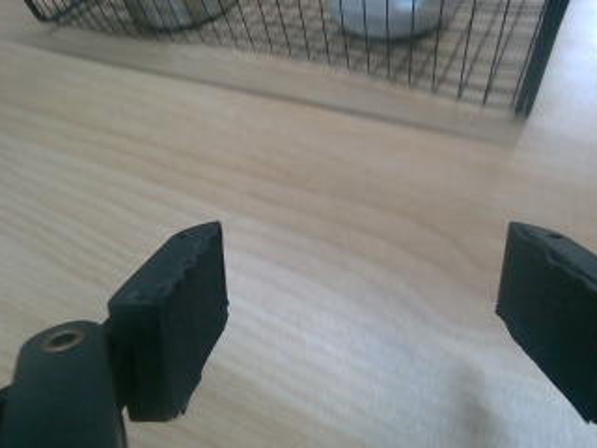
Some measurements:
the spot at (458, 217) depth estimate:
0.16 metres.
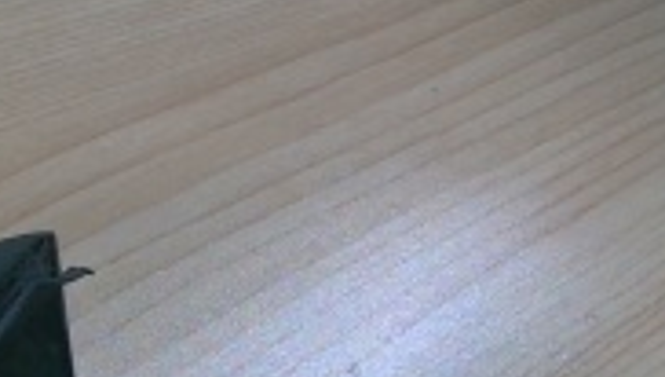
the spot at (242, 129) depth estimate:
0.19 metres.
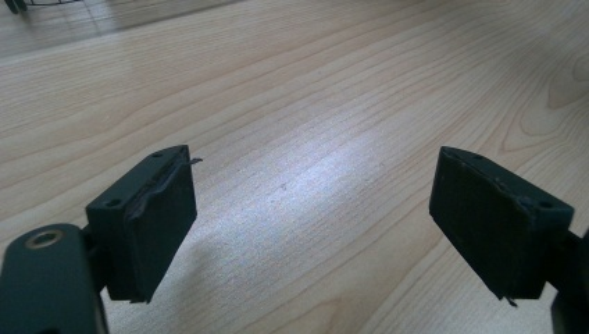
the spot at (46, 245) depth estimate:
0.06 metres.
